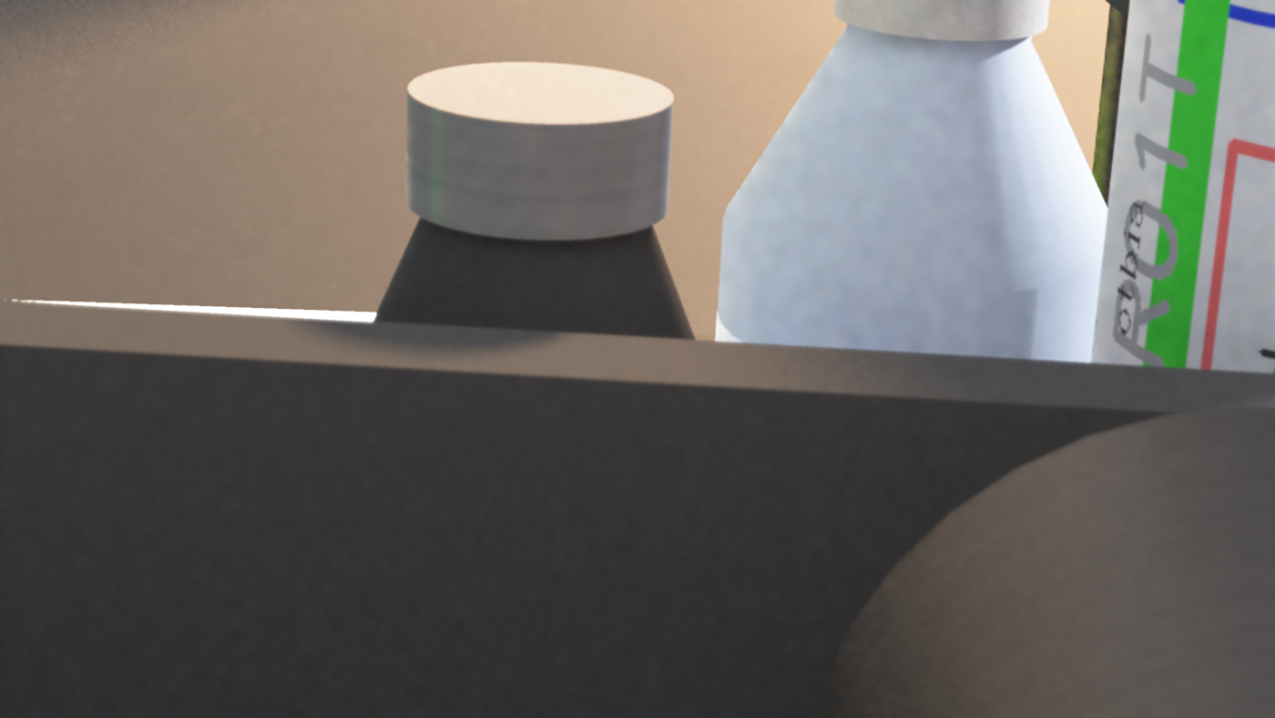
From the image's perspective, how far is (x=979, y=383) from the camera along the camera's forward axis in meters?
0.250

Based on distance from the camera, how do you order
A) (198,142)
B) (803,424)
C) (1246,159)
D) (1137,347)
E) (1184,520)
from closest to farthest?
(1184,520) < (803,424) < (1246,159) < (1137,347) < (198,142)

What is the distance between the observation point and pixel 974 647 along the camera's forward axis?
0.184 m

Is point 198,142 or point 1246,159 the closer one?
point 1246,159

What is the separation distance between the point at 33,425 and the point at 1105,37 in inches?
32.00

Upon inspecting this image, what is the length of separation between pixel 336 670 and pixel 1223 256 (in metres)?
0.115

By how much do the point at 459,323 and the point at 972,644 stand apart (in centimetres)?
11.2

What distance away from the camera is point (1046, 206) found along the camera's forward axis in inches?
13.94

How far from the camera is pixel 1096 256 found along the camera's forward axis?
0.359 metres

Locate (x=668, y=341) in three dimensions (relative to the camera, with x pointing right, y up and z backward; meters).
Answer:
(0.003, 0.002, -0.257)

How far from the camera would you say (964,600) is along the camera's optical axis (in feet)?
0.621

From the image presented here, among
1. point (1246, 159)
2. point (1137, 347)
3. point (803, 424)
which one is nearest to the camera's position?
point (803, 424)

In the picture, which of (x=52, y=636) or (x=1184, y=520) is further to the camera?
(x=52, y=636)

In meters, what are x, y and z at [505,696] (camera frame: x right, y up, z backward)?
(-0.013, -0.034, -0.257)

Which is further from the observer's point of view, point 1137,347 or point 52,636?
point 1137,347

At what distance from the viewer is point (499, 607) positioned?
0.254 metres

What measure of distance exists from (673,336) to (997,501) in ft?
0.327

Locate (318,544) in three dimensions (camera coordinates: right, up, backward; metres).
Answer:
(-0.031, -0.018, -0.252)

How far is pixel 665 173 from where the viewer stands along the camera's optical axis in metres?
0.290

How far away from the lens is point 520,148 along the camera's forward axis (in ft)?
0.912

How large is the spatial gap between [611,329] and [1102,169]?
214 millimetres

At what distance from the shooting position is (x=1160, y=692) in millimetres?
166

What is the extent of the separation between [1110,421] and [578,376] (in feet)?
0.166
